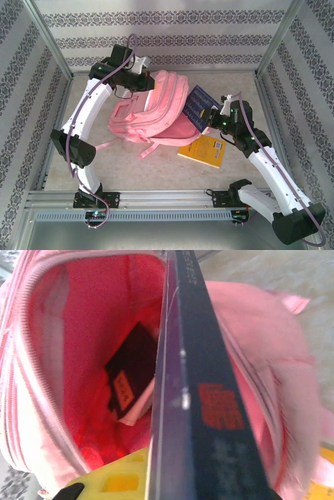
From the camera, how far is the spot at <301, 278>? 0.35 m
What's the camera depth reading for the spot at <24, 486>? 0.69 m
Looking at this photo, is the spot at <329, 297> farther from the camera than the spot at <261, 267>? no
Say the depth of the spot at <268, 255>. 0.41 m
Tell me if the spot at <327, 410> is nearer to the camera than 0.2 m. no
